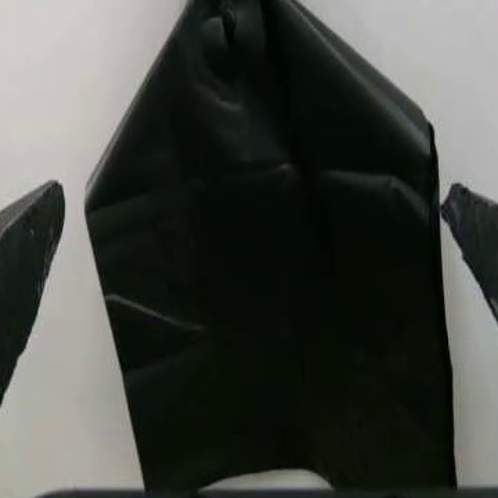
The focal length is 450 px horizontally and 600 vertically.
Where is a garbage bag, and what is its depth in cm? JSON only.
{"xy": [262, 199], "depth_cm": 37.6}
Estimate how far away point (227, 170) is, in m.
0.38
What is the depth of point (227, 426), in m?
0.44
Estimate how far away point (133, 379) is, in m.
0.42
